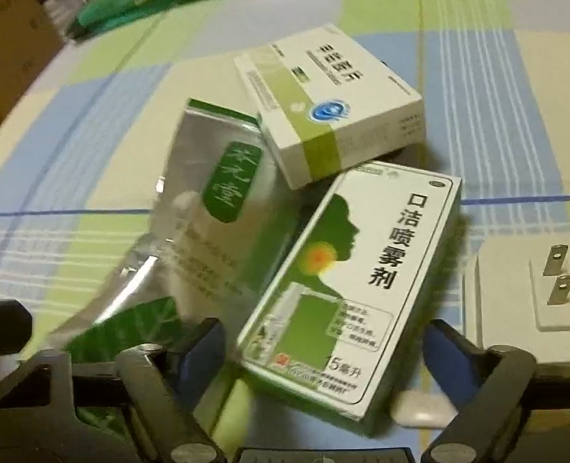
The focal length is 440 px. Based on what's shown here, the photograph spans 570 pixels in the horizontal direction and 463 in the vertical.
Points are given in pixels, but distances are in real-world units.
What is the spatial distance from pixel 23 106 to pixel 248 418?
16.85 inches

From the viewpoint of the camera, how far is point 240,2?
0.43m

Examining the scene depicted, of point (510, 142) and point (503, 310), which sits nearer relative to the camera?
point (503, 310)

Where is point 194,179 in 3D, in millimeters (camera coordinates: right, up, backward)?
(-41, 23, -199)

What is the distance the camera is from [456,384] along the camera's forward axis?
0.10 m

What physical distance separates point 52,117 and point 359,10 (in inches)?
11.88

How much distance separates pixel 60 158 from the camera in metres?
0.33

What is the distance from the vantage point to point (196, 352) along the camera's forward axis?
11.2cm

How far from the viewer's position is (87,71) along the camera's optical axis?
417 mm

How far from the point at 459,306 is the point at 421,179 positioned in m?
0.06

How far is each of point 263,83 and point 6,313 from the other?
0.17 metres

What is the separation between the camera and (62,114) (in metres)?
0.37

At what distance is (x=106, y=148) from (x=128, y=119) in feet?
0.11

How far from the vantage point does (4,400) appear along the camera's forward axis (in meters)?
0.07

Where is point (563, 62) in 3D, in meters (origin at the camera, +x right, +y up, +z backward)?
(0.196, 0.120, -0.252)

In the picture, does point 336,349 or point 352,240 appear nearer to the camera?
point 336,349

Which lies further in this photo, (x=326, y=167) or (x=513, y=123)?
(x=513, y=123)

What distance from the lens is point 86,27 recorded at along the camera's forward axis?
1.525 ft

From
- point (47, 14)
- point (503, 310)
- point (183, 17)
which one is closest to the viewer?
point (503, 310)

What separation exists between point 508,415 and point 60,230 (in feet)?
0.94

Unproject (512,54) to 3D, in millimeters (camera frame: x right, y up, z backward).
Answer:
(162, 127, -269)

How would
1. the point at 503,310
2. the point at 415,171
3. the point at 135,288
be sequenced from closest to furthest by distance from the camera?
the point at 503,310, the point at 135,288, the point at 415,171

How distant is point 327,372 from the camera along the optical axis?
5.67 inches
